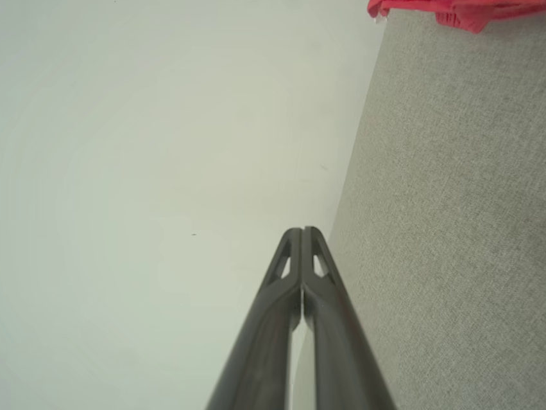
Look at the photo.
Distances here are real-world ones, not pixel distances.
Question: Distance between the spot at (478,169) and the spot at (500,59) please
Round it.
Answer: ~3 in

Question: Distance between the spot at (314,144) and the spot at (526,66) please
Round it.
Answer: ~16 in

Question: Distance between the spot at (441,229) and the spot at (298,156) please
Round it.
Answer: ~15 in

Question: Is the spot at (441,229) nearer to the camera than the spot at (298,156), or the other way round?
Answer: the spot at (441,229)

